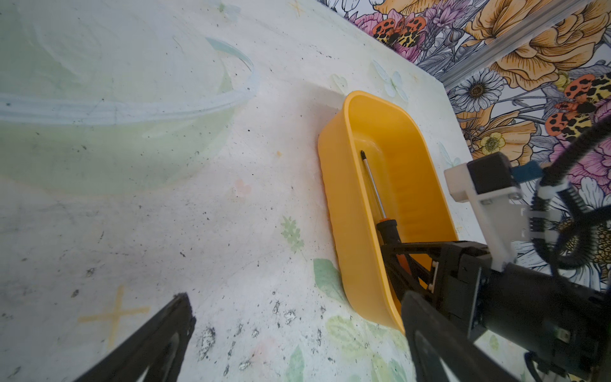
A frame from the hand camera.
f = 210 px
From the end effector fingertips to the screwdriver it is 21.1 cm.
